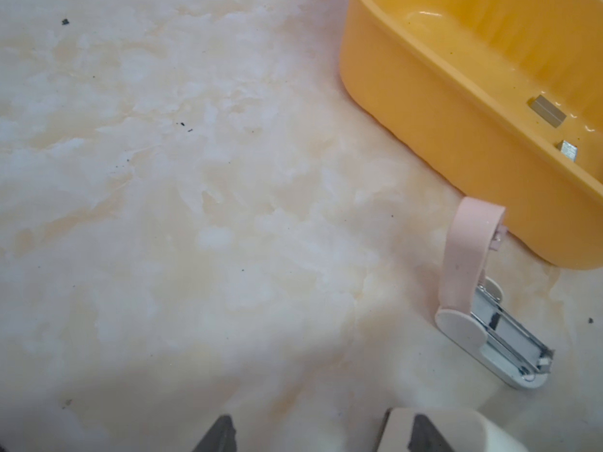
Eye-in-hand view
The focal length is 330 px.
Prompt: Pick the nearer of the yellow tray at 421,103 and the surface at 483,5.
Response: The yellow tray at 421,103.

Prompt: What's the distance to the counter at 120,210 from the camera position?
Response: Approximately 17.6 cm.

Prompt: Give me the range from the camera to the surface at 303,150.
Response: Approximately 21.1 cm.

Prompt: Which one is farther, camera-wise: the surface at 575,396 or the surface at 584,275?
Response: The surface at 584,275.

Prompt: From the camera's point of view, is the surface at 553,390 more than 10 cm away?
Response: Yes.

